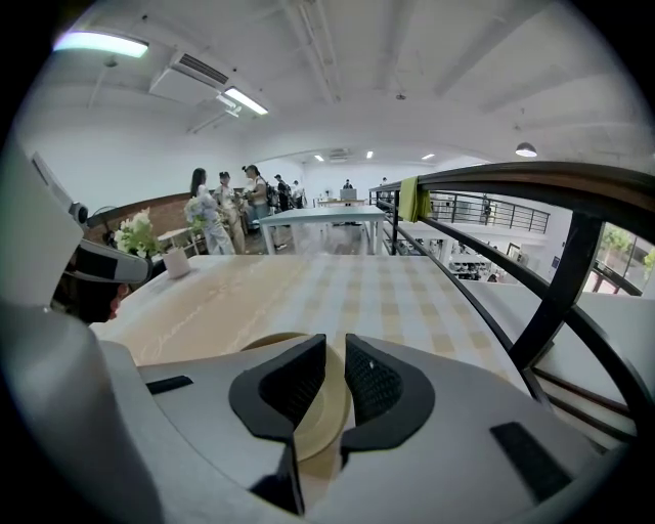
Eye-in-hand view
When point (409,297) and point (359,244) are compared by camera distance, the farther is point (359,244).
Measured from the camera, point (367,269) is 1.3 ft away.
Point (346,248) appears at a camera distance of 8.4 ft.
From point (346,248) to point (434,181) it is 6.7 ft.
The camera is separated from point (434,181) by 1.8 ft.
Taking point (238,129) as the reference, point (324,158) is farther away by 4.6 ft.
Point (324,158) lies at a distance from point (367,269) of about 16.8 ft.
